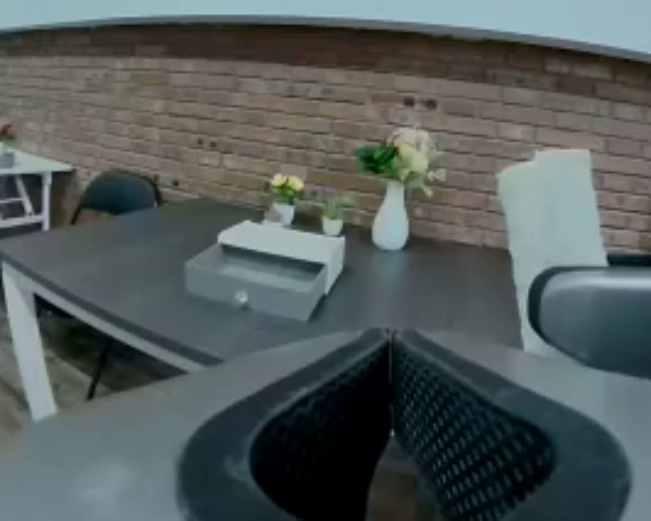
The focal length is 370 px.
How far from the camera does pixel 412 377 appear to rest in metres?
0.105

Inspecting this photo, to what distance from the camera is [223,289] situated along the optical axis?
0.672 metres

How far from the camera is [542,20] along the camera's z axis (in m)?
0.755

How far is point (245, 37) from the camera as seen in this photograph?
1.169 metres

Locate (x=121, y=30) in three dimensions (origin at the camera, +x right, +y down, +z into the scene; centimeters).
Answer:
(-94.5, -94.1, 133.3)

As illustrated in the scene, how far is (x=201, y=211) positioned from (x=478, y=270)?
87.3 centimetres

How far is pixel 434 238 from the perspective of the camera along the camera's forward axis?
3.859 ft

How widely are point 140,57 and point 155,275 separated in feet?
3.710

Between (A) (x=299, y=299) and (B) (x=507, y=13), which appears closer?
(A) (x=299, y=299)

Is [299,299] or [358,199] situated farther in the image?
[358,199]

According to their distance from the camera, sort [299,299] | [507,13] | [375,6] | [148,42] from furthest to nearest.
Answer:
[148,42] → [375,6] → [507,13] → [299,299]

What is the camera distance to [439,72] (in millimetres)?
1005

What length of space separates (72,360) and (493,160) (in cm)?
188.8

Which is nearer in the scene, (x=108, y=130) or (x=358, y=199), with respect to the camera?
(x=358, y=199)

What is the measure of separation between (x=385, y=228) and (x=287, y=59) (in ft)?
2.239

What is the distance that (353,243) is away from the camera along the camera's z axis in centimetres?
106.8

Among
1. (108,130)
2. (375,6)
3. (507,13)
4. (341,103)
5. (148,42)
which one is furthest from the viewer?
(108,130)

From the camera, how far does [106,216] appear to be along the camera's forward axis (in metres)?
1.527

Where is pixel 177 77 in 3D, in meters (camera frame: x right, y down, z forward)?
(-0.608, -0.686, 1.300)

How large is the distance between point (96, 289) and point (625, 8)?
1.442 meters

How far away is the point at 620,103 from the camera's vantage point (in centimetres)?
84.8

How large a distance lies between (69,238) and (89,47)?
1195 mm

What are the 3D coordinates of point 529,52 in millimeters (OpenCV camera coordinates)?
(628, -614, 894)
